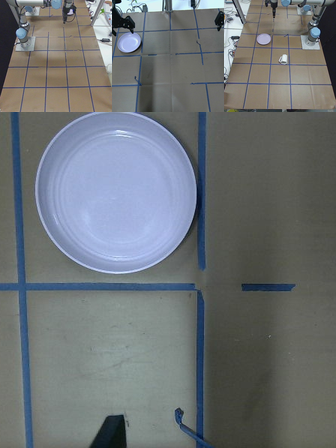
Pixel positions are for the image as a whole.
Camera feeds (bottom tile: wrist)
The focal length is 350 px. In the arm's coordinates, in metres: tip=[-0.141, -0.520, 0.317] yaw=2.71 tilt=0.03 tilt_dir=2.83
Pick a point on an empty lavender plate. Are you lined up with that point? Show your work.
Empty lavender plate: at (116, 190)
Where the gripper would land: (208, 311)
Gap right in the picture ≈ -0.119 m
Gap up in the picture ≈ 0.162 m
Picture right, in the arm's axes = (cos(yaw), sin(yaw)) = (cos(2.71), sin(2.71)) = (-0.908, 0.418)
Picture up, in the arm's axes = (-sin(yaw), cos(yaw)) = (-0.418, -0.908)
Move = gap right × picture right + gap up × picture up = -0.119 × (-0.908, 0.418) + 0.162 × (-0.418, -0.908) = (0.040, -0.197) m
Target = tip + move = (-0.141, -0.520) + (0.040, -0.197) = (-0.101, -0.717) m
Distance to move = √(0.040² + (-0.197)²) = 0.201 m
Lined up (within 0.02 m)? 0.201 ≥ 0.02, so no
